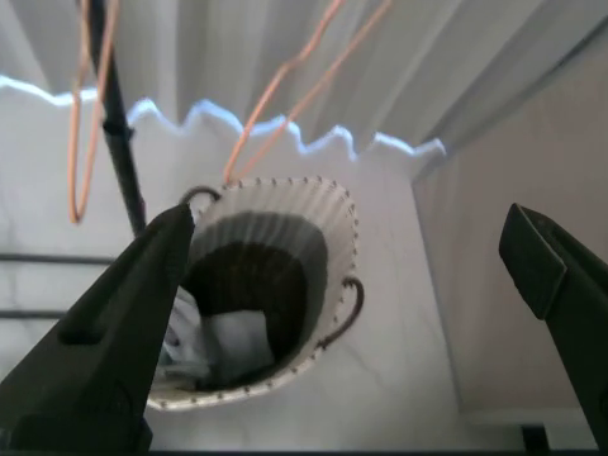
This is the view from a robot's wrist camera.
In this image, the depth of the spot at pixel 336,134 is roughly 146 cm.
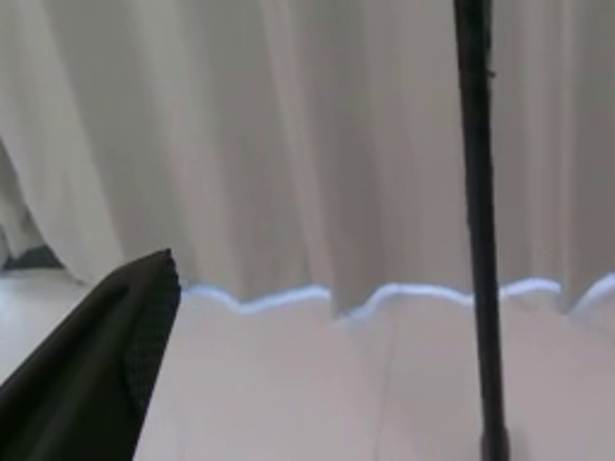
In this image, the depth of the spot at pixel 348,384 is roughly 128 cm.
